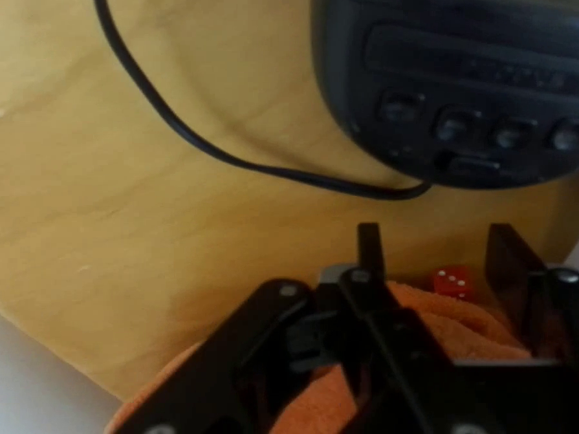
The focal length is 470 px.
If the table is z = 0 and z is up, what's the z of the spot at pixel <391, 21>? about 4.0 centimetres
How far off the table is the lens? about 15.1 centimetres
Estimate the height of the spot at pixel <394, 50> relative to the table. about 3.9 centimetres
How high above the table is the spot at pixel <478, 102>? about 4.0 centimetres
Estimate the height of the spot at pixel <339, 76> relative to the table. about 3.5 centimetres
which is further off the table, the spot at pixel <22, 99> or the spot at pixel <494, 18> the spot at pixel <494, 18>
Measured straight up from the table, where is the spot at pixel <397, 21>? about 4.0 centimetres
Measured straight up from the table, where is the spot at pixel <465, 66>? about 4.0 centimetres
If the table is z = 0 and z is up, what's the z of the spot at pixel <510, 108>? about 4.0 centimetres
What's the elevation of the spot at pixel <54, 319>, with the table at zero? about 0.0 centimetres
